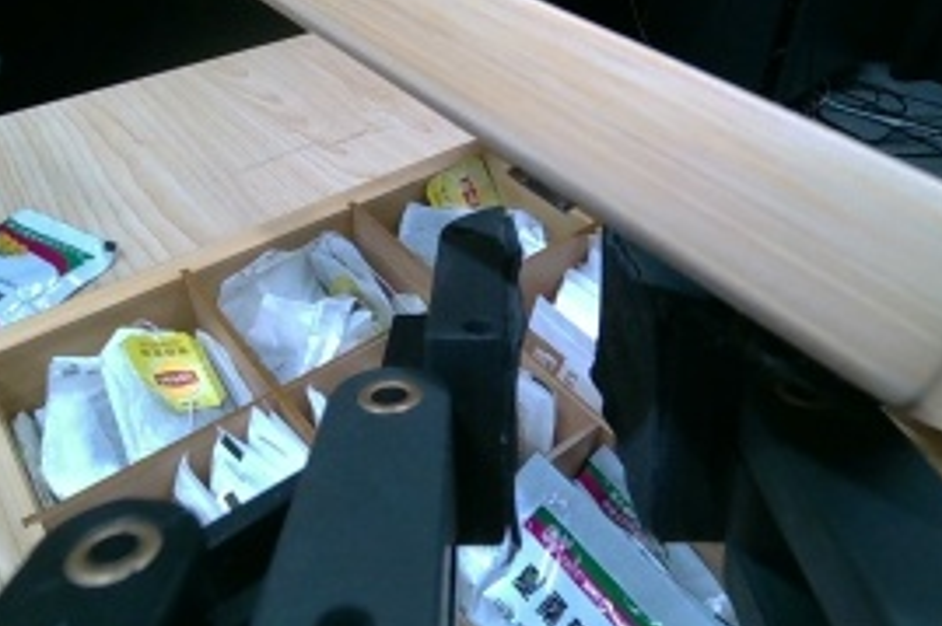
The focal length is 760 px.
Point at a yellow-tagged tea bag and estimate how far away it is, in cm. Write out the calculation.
Location: (169, 365)
Edges: (148, 385), (203, 354)
Apparent span = √((203 − 148)² + (385 − 354)²) = 63 px
Physical span ≈ 2.1 cm
Distance = focal length × physical span ÷ apparent span = 760 × 2.1 ÷ 63 = 25.3 cm
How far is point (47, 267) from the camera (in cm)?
36.7
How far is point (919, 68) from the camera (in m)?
1.989
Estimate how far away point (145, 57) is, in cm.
94.4
